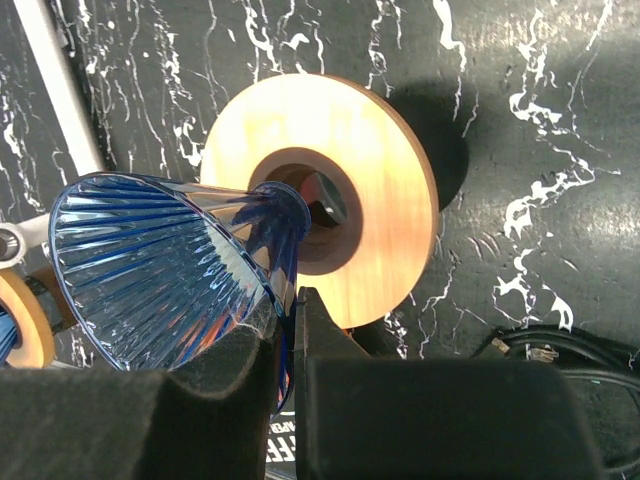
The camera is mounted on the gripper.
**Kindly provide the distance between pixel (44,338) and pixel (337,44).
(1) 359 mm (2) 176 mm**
(1)

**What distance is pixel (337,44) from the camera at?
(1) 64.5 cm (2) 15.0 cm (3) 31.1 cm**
(3)

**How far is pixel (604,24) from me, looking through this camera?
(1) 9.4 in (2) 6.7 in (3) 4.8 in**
(1)

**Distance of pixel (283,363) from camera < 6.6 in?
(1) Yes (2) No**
(1)

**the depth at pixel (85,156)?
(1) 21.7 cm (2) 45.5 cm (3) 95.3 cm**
(2)

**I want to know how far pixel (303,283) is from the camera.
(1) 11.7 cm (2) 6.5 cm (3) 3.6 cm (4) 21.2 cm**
(4)

